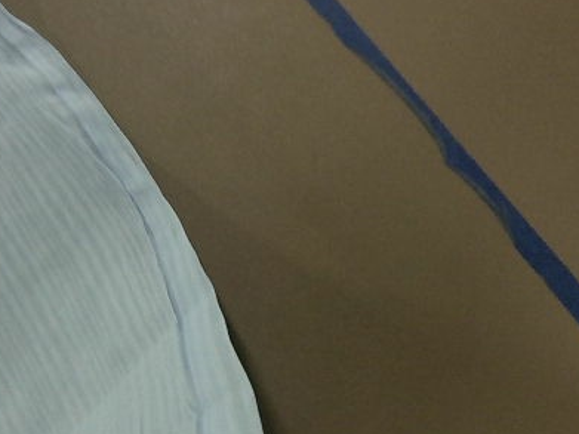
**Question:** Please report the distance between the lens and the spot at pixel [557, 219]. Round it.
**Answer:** About 27 cm.

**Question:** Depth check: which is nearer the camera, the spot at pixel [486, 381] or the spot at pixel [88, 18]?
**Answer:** That's the spot at pixel [486, 381].

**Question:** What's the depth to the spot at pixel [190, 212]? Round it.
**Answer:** About 28 cm.

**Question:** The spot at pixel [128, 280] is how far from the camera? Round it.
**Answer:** That's 27 cm.

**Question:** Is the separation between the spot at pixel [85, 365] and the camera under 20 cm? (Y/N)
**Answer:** N.

